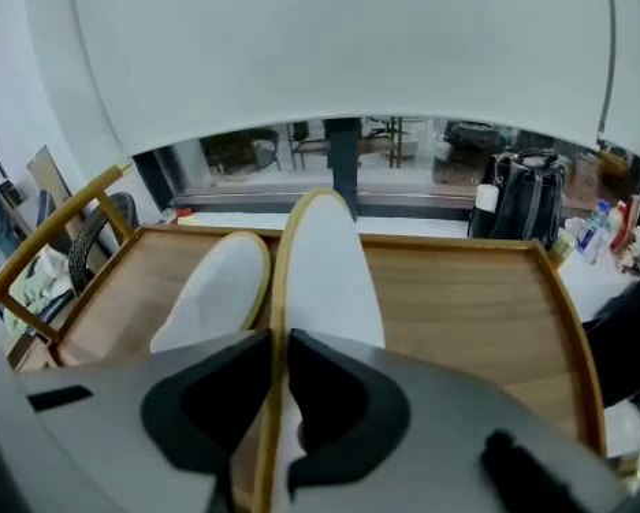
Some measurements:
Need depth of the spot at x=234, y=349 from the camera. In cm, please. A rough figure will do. I'd say 8 cm.
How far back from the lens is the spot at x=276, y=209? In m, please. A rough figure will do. 0.82 m from the camera.
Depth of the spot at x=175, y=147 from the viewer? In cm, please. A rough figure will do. 86 cm or so.
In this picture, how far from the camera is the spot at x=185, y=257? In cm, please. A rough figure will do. It's about 27 cm away.
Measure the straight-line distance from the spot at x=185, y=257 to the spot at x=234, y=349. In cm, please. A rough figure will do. Estimated: 25 cm.
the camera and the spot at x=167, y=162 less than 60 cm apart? Nope
